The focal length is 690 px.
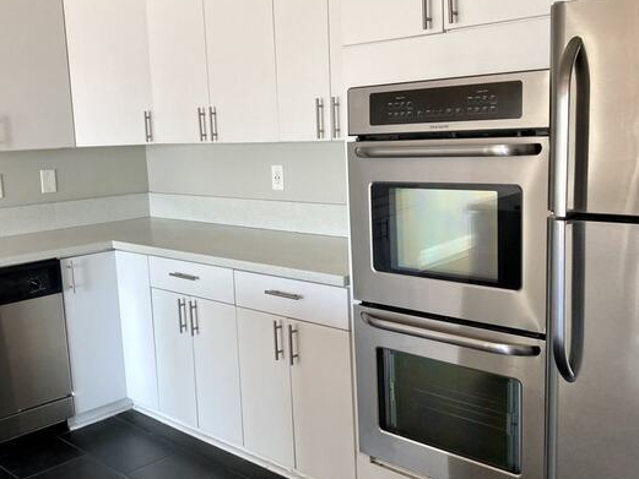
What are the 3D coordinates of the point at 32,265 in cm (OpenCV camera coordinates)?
(-125, 11, 300)

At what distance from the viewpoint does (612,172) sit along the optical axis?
4.98 feet

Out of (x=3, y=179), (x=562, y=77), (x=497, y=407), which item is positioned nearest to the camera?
(x=562, y=77)

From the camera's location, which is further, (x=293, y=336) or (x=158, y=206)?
(x=158, y=206)

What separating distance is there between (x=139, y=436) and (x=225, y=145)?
1.51 m

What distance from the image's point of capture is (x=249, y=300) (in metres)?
2.68

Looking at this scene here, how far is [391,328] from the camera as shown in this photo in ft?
6.92

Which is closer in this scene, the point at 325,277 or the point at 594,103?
the point at 594,103

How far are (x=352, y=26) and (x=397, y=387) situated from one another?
1.12m

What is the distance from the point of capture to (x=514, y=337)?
1.84m

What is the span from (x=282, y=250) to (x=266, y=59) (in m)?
0.78

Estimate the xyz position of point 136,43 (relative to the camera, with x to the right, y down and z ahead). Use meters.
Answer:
(-0.88, -0.95, 3.32)

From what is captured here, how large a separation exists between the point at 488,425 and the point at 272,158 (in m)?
1.82

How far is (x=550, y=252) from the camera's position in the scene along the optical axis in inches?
65.1

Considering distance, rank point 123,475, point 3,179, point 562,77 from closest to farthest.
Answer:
point 562,77, point 123,475, point 3,179

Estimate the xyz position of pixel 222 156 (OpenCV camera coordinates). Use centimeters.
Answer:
(-51, -44, 362)

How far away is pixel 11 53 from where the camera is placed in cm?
315

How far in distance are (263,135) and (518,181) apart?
1372 mm

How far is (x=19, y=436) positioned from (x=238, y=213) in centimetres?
147

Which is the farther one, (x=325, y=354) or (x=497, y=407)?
(x=325, y=354)

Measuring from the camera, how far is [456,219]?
192 centimetres

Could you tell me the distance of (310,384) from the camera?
2.51 meters

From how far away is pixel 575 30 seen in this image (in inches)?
60.4
